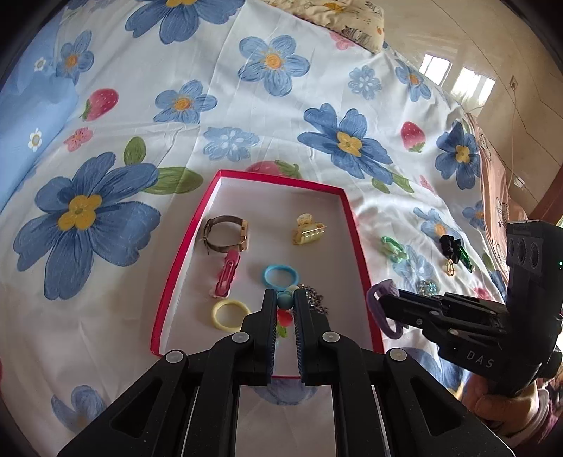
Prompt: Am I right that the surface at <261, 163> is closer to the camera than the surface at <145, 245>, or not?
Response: No.

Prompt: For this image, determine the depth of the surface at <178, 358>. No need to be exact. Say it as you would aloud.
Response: Sixty-four millimetres.

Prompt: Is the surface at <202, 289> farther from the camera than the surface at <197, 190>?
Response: No.

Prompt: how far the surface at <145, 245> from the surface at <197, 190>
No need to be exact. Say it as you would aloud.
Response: One hundred twenty-nine millimetres.

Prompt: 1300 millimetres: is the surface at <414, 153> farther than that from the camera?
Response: No.

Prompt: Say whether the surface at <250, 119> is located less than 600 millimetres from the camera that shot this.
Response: Yes.

